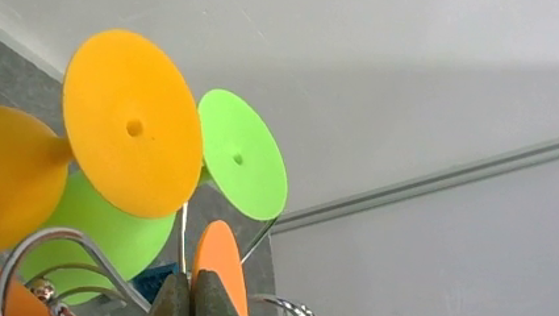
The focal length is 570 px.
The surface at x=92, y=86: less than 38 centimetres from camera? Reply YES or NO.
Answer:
YES
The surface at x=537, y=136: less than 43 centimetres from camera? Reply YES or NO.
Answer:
NO
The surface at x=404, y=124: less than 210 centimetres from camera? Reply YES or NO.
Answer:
YES
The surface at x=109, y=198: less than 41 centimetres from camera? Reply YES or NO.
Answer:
YES
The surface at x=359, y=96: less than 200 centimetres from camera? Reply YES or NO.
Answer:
YES
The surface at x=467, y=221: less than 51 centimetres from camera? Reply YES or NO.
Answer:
NO
